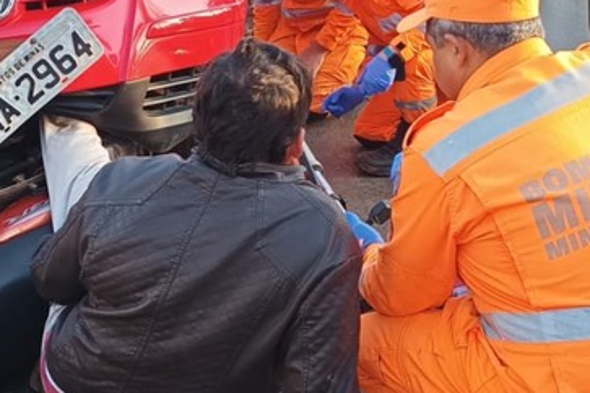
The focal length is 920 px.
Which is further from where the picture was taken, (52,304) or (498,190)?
(52,304)

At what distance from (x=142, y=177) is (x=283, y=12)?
2778 millimetres

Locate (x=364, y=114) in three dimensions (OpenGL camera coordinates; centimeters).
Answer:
(29, 34, -378)

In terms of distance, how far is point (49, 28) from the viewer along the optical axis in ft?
7.56

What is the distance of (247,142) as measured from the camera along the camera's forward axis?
1.71 m

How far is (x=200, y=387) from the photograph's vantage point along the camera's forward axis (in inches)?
70.7

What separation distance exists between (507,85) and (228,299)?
68cm

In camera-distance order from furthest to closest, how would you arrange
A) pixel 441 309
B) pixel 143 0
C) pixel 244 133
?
1. pixel 143 0
2. pixel 441 309
3. pixel 244 133

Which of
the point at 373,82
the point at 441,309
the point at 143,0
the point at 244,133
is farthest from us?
the point at 373,82

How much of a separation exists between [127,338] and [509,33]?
0.99 metres

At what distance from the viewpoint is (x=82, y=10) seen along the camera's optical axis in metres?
2.37

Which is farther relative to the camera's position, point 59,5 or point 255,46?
point 59,5

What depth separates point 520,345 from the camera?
1.84 metres

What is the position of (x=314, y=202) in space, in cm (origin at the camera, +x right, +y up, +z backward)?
(4, -1, -175)

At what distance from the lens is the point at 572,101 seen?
177 centimetres

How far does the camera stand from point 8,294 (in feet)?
6.75

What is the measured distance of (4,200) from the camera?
2.43 metres

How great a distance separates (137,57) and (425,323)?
3.42 ft

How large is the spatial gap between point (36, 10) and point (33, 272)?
757 mm

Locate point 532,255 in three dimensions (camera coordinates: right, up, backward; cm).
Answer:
(45, -11, -175)

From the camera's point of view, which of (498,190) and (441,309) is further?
(441,309)

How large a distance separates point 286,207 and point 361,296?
19.8 inches

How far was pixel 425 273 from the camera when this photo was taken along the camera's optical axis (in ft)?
6.24
